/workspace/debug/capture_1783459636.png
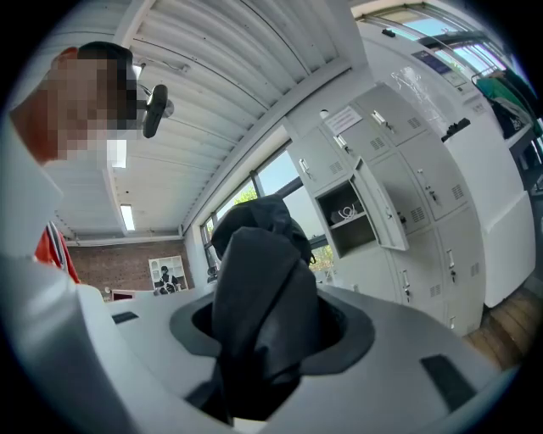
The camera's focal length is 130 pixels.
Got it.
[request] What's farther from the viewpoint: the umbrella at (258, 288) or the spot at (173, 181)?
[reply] The spot at (173, 181).
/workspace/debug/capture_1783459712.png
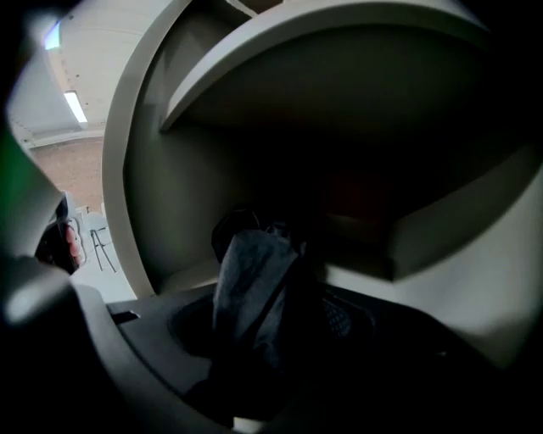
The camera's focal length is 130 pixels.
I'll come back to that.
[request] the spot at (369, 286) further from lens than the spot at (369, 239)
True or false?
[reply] False.
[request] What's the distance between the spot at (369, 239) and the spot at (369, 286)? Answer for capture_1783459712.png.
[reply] 0.18 m.
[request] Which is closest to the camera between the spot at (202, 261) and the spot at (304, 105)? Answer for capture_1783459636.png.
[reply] The spot at (304, 105).
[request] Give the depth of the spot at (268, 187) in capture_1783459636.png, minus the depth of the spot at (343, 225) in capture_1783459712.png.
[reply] 1.69 m.
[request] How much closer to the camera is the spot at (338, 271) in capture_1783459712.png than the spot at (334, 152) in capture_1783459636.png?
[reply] 0.49 m.
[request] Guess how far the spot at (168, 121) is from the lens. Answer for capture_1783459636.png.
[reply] 1.11 m.
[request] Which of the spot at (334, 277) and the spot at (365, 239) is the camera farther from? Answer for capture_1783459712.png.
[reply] The spot at (365, 239).
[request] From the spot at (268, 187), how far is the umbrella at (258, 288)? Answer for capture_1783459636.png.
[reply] 2.02 m.
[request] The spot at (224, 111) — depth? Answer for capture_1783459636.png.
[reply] 1.33 m.
